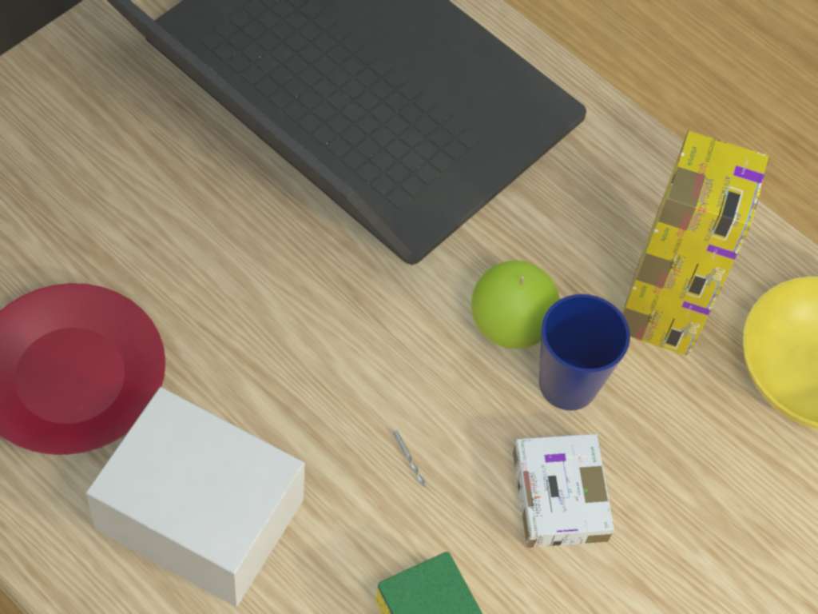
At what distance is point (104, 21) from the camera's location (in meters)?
1.526

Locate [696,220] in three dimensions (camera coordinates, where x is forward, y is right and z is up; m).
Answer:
(1.221, 0.220, 0.066)

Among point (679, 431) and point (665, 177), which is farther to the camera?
point (665, 177)

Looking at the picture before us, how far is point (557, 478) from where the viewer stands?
1.291 metres

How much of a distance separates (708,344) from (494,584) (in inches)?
11.69

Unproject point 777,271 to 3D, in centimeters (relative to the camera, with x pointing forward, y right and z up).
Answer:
(143.9, 33.3, 3.2)

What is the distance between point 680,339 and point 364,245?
0.951ft

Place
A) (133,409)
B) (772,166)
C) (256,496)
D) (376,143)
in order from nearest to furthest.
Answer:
1. (256,496)
2. (133,409)
3. (376,143)
4. (772,166)

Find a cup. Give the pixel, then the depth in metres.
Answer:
[582, 345], 1.355 metres

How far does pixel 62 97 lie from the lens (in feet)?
4.852

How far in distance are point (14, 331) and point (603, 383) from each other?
19.49 inches

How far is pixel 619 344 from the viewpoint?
1305 mm

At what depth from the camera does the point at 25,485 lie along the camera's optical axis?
4.219 feet

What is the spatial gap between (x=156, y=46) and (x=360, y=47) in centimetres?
19.4

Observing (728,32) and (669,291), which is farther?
(728,32)

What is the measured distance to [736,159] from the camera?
123.4 centimetres

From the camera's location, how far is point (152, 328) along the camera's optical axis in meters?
1.344

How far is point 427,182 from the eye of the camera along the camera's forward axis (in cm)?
144.4
